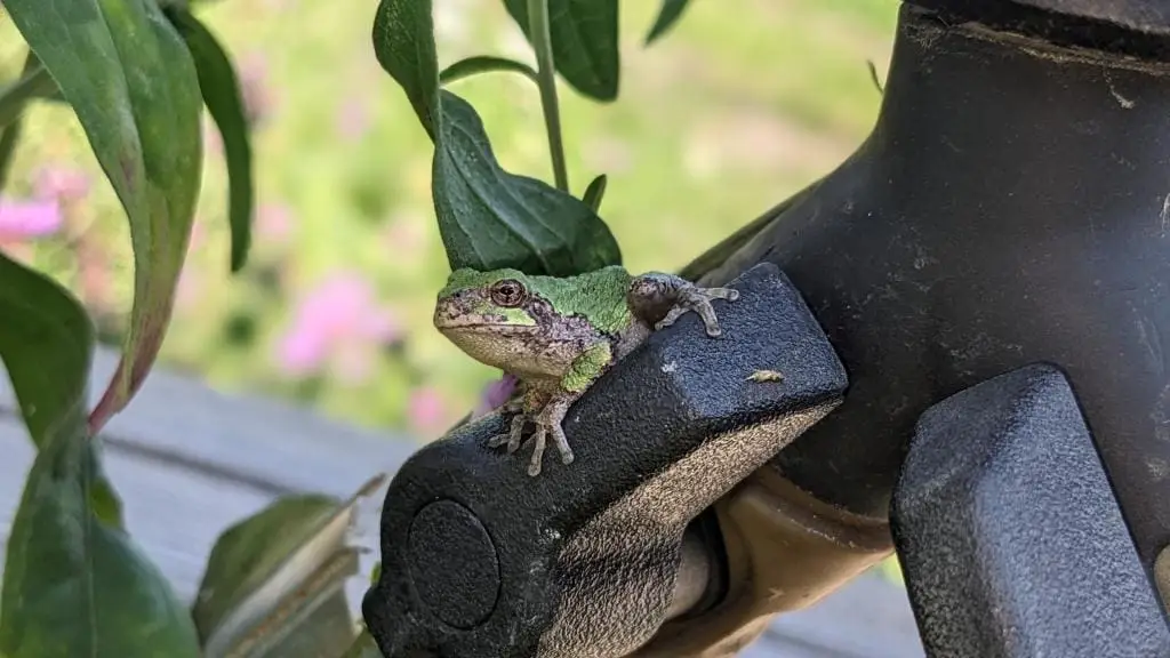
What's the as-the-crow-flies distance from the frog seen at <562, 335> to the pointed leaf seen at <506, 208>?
approximately 1.2 inches
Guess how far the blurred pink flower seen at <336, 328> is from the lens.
approximately 24.9 inches
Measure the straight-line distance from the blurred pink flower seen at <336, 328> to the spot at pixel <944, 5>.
approximately 17.6 inches
